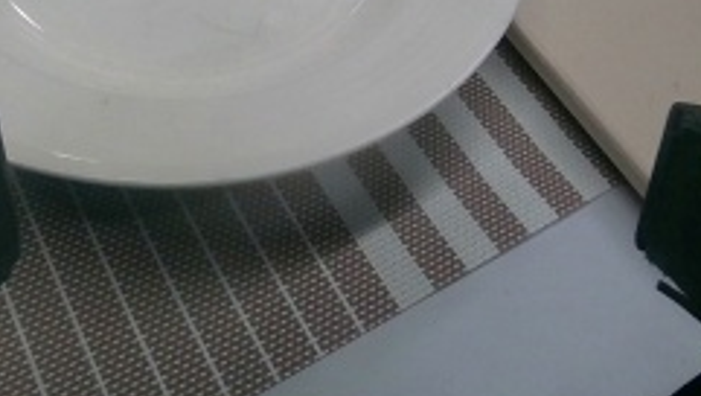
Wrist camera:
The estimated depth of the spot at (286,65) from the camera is 0.190 metres.
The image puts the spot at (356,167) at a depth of 0.187 metres.
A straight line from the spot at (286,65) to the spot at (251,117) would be 0.042 metres long.
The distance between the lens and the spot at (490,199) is 0.191 metres.
